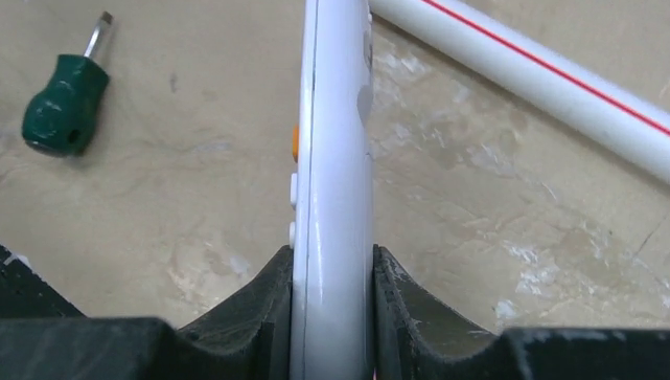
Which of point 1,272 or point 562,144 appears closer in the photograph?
point 562,144

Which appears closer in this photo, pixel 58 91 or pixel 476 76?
pixel 476 76

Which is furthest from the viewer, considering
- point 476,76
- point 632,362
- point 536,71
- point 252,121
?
point 252,121

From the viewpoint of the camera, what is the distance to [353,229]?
0.12 meters

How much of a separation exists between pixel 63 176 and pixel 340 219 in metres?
0.24

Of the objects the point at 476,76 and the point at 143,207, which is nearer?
the point at 476,76

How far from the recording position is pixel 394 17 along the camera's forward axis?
22.9 centimetres

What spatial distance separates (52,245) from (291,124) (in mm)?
163

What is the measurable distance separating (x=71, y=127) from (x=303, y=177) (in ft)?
0.66

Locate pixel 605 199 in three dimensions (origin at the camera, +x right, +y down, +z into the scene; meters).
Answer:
(0.123, 0.004, 0.203)

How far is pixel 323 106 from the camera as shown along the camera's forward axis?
0.407 ft

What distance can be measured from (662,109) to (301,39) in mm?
180

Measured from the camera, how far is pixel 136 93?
0.28m

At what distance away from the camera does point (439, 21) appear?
0.21 meters

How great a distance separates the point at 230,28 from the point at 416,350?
0.25 m

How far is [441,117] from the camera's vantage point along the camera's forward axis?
0.751 feet

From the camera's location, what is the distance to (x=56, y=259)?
0.27 meters

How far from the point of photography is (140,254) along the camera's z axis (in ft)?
0.85

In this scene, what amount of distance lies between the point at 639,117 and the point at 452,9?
9.4cm

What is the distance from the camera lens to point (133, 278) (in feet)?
0.84

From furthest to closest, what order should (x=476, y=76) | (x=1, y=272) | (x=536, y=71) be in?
1. (x=1, y=272)
2. (x=476, y=76)
3. (x=536, y=71)

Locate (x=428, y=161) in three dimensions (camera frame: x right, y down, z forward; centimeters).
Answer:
(4.7, -1.4, 22.7)

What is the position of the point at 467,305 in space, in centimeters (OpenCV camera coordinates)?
(6.2, 5.3, 21.1)
